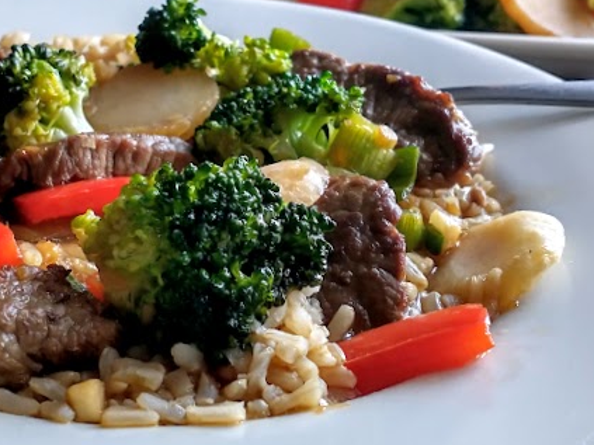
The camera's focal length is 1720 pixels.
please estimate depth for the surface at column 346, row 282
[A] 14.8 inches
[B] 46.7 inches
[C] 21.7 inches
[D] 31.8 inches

[A] 14.8 inches

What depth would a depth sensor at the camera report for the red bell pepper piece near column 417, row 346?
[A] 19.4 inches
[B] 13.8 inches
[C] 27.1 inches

[B] 13.8 inches

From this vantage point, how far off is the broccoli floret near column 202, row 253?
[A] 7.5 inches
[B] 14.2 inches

[B] 14.2 inches

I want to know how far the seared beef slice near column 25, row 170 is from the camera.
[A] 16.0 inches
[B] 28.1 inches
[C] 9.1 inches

[A] 16.0 inches

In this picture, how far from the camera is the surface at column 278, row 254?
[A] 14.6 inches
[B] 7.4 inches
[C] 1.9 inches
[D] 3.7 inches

[A] 14.6 inches

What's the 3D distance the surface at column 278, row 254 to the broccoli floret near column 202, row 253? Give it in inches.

0.7 inches

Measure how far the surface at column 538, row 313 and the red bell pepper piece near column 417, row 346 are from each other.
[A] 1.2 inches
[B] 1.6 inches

[A] 1.2 inches

